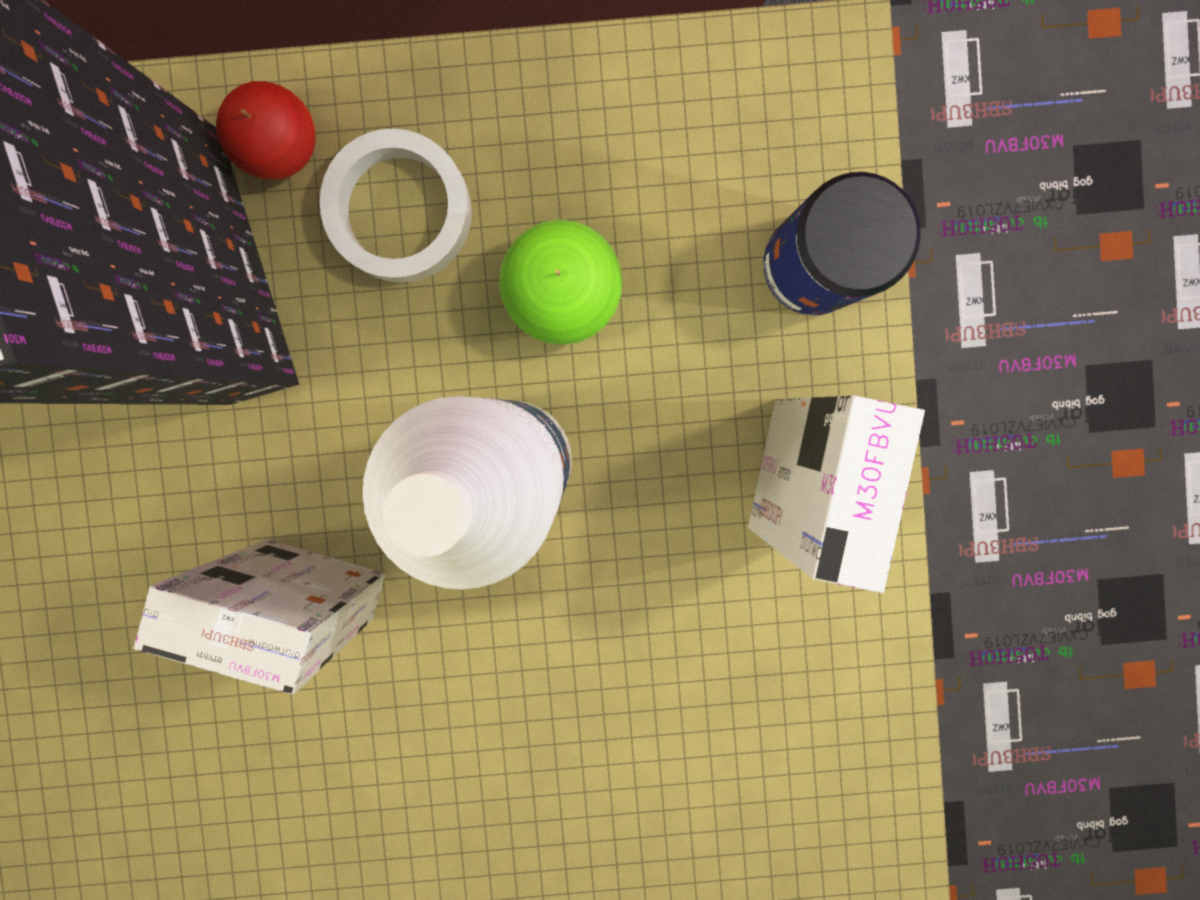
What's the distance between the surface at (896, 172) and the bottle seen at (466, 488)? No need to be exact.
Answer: 44 centimeters
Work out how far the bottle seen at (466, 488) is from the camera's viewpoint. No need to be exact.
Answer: 32 centimeters
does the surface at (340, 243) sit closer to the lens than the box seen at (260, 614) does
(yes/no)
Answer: no
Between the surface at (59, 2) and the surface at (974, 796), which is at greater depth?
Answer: the surface at (974, 796)
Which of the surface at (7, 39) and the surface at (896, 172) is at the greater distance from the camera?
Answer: the surface at (896, 172)
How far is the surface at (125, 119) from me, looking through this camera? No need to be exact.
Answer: 46 centimeters
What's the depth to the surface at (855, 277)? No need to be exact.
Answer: 50 centimeters
